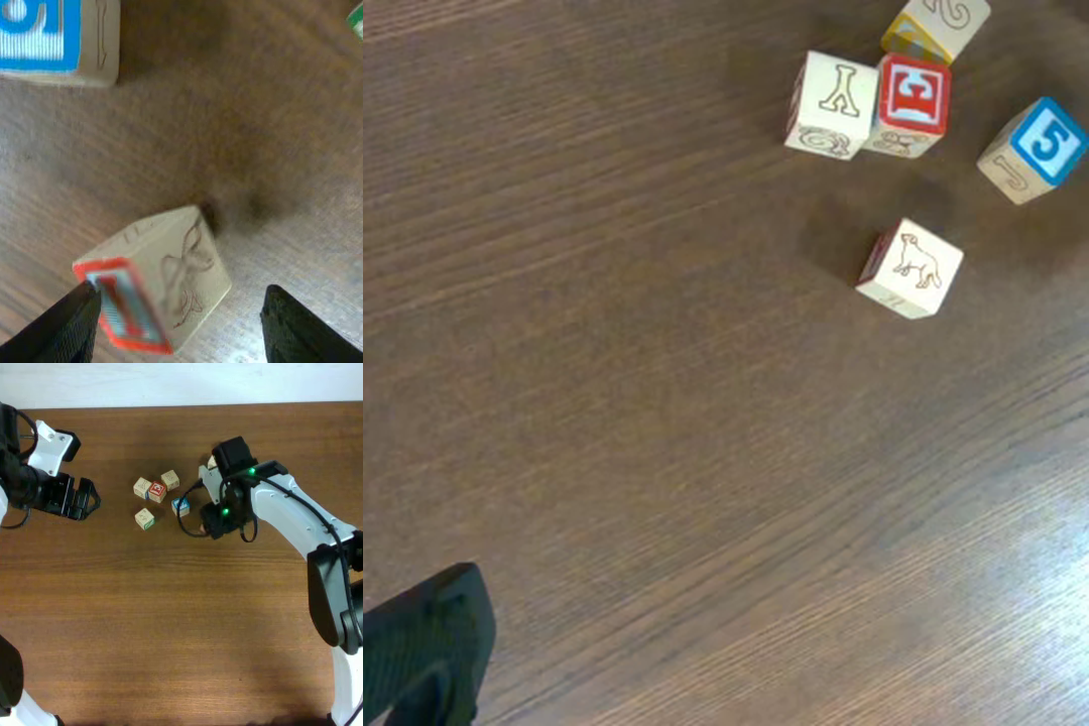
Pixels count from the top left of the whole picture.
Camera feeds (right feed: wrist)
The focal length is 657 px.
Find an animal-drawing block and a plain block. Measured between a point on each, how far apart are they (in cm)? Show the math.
Animal-drawing block: pixel (910, 267), depth ≈ 26.8 cm
Plain block: pixel (832, 106), depth ≈ 26.2 cm
Offset across the image ≈ 7.2 cm
Depth offset = 26.8 - 26.2 = 0.6 cm
Total distance = sqrt(offset across the image^2 + depth offset^2) = sqrt(7.2^2 + 0.6^2) = 7.2 cm
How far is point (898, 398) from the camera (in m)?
0.298
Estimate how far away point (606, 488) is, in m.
0.268
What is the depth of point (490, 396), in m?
0.260
